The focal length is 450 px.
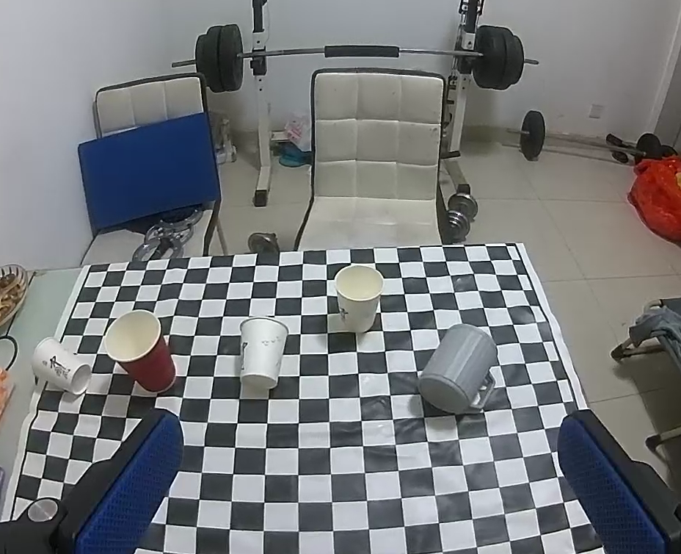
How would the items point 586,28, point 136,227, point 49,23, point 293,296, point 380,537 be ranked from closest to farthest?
point 380,537, point 293,296, point 49,23, point 136,227, point 586,28

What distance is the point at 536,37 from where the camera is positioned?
217.4 cm

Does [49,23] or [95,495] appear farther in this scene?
[49,23]

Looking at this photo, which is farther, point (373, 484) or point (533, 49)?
point (533, 49)

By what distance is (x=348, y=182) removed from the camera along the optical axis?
145.7 centimetres

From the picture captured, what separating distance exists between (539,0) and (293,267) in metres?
2.263

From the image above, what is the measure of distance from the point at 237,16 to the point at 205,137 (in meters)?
1.122

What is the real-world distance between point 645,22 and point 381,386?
287.5 cm

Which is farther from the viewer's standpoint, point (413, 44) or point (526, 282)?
point (413, 44)

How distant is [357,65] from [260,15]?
1.956 feet

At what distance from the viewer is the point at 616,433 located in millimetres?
1284

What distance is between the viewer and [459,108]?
2.259 metres

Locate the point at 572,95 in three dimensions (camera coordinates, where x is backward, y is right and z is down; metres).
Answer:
(-2.434, 1.454, -1.165)

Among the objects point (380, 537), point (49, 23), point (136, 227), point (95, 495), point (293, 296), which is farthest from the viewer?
point (136, 227)

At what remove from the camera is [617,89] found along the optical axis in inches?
93.75

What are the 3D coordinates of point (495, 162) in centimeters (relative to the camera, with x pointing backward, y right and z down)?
(-248.9, 90.3, -67.8)

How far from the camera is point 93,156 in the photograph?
1289mm

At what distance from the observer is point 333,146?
138.7 cm

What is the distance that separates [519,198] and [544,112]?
783mm

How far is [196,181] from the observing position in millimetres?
1428

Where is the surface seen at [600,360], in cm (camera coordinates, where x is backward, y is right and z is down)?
(-150.5, 99.0, 31.8)

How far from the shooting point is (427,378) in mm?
594

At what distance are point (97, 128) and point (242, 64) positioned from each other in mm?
847
